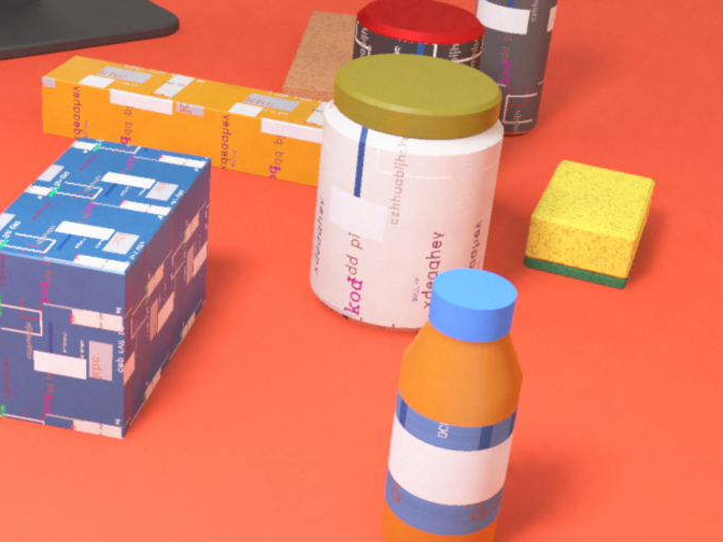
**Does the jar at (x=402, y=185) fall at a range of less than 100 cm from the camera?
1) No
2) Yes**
2

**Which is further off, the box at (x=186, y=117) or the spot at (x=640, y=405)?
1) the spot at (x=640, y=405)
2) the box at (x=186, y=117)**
2

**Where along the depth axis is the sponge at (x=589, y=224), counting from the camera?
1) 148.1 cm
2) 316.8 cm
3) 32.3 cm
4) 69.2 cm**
4

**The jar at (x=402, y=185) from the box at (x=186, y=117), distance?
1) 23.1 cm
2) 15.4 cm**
1

